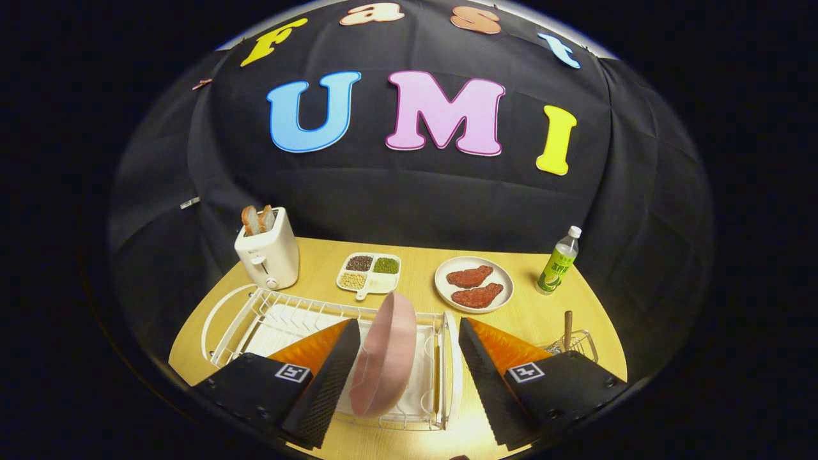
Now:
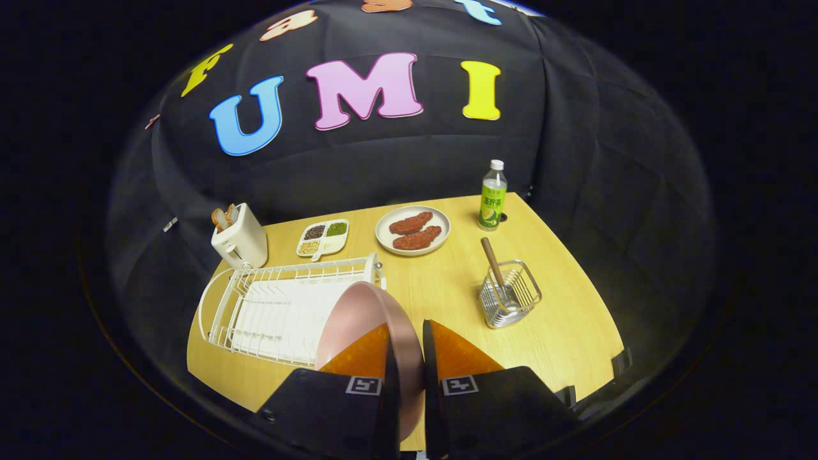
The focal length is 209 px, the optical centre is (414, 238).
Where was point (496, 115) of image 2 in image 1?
[564, 170]
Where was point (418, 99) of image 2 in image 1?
[498, 139]
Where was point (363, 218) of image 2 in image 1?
[417, 259]
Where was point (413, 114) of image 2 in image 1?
[491, 154]
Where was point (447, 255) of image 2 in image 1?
[506, 316]
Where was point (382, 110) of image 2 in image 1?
[461, 142]
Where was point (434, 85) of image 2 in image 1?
[515, 127]
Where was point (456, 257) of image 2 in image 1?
[515, 319]
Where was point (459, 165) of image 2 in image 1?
[520, 220]
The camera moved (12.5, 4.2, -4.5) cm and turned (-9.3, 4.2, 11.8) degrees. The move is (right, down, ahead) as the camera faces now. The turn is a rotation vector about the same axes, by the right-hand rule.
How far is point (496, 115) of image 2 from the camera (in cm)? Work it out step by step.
In image 1: (564, 170)
Lens distortion: too large to triangulate
Estimated depth ≈ 59.9 cm
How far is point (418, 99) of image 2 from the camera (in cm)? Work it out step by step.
In image 1: (498, 139)
Lens distortion: too large to triangulate
Estimated depth ≈ 52.5 cm
